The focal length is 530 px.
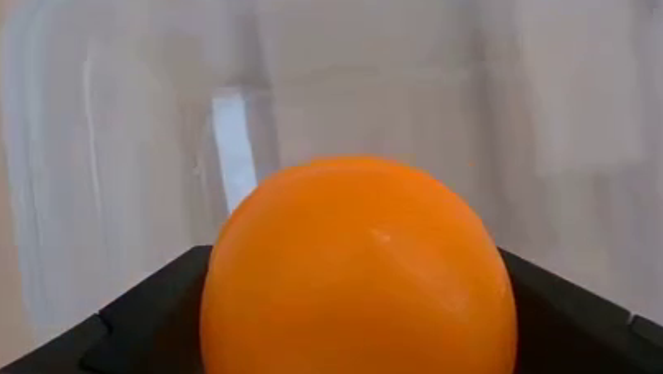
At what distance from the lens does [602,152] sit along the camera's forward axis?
19.7 cm

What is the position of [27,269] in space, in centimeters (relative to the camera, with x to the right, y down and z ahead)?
(-11.3, 3.0, 19.2)

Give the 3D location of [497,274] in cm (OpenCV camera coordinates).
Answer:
(2.5, 1.3, 8.3)

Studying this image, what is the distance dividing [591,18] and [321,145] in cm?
10.9

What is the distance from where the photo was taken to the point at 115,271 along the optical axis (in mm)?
193

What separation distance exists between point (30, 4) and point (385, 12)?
13.2 cm

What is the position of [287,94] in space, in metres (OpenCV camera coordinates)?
(-0.016, -0.034, 0.194)

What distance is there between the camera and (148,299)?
0.253 ft

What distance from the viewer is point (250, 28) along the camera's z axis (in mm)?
193

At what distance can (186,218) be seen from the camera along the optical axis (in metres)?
0.193

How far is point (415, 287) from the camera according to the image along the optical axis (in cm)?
7.5

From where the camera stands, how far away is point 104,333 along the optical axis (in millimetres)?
66

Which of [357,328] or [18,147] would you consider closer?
[357,328]

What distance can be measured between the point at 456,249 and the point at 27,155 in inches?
6.85

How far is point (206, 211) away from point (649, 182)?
16.2cm

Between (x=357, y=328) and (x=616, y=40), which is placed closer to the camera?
(x=357, y=328)

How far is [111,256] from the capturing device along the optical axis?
0.192m

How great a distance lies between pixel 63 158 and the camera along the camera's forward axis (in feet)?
0.629

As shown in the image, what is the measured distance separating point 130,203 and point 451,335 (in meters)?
0.149

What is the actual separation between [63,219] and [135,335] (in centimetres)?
14.7
